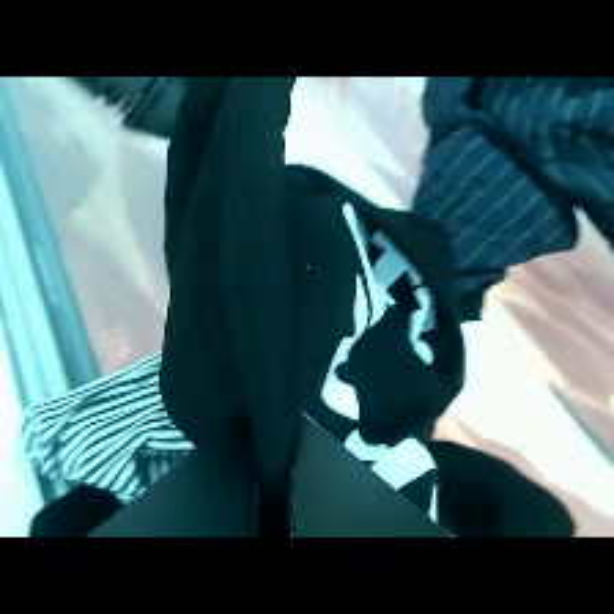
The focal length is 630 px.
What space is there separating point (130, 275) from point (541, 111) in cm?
39.8

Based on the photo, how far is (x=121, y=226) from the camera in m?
0.659

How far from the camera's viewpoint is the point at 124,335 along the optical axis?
58.3 cm

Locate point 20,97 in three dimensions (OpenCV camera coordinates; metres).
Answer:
(-0.316, -0.313, 0.812)

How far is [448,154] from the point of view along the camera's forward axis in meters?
0.554

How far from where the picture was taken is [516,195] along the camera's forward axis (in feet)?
1.750

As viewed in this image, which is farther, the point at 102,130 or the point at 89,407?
the point at 102,130

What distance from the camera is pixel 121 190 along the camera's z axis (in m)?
0.688

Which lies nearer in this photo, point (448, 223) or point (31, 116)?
point (448, 223)

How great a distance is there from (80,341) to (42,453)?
122 mm

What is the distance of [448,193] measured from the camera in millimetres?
532

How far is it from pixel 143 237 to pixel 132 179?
89 millimetres

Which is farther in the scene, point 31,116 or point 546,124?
point 31,116

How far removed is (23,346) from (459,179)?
0.422 meters

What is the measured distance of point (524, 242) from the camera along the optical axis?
534 mm

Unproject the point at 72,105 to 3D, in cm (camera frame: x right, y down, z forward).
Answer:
(-24.1, -29.3, 78.6)

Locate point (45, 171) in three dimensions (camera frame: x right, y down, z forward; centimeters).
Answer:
(-25.5, -19.5, 72.5)

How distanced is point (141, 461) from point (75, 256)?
0.898 feet

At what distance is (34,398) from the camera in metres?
0.560

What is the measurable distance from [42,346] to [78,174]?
23.2 centimetres

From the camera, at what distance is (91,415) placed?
490mm
